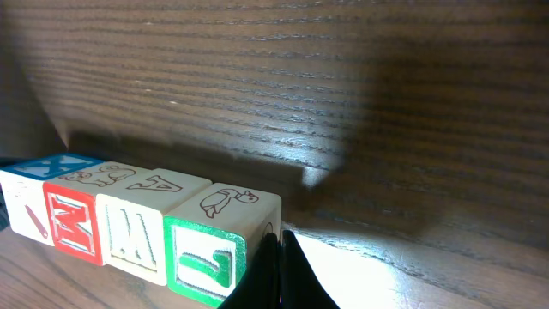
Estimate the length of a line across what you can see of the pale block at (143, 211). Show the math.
True size ≈ 4.0 cm
Edge pixels: (118, 268), (163, 170)
Size in pixels = √((163 - 118)² + (268 - 170)²) = 108 px
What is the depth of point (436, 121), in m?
0.080
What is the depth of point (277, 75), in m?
0.094
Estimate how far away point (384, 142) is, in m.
0.087
